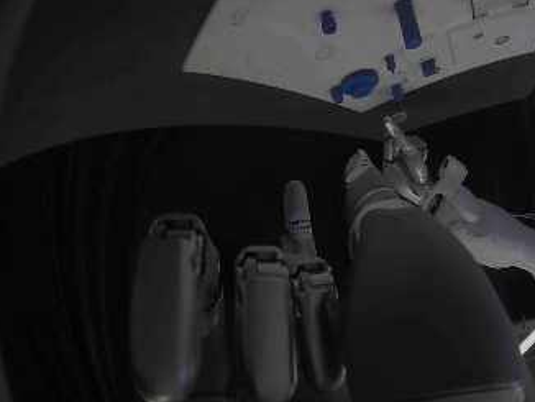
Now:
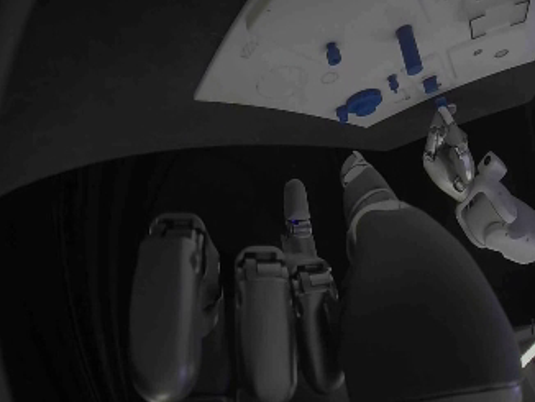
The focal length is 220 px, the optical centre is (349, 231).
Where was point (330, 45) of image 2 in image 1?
[326, 13]
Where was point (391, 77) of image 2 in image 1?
[388, 57]
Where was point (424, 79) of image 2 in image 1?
[422, 62]
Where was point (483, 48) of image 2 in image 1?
[483, 32]
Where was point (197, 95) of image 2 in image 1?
[186, 66]
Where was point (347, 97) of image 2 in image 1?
[342, 77]
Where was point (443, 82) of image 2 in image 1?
[442, 67]
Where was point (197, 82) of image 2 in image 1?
[186, 51]
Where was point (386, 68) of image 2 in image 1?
[384, 45]
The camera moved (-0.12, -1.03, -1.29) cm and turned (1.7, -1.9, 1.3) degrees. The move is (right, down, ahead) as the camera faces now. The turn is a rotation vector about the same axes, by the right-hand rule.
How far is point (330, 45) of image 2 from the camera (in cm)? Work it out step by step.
Match in image 1: (326, 13)
Lens distortion: too large to triangulate
Depth by eye: about 17.3 cm
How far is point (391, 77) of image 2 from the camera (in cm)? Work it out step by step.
Match in image 1: (388, 57)
Lens distortion: too large to triangulate
Depth by eye: about 29.0 cm
